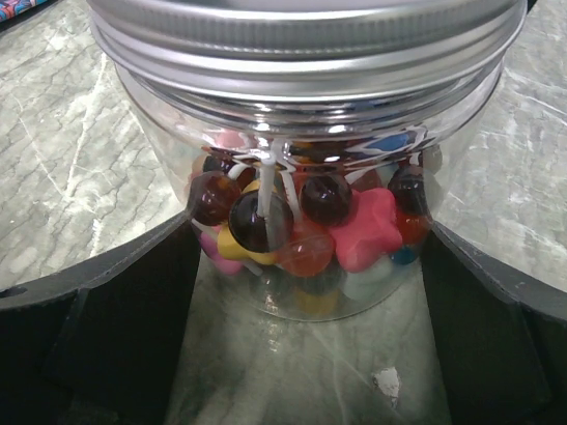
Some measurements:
The distance from the fingertips to the silver lid at pixel (286, 15) is one hundred eight millimetres.
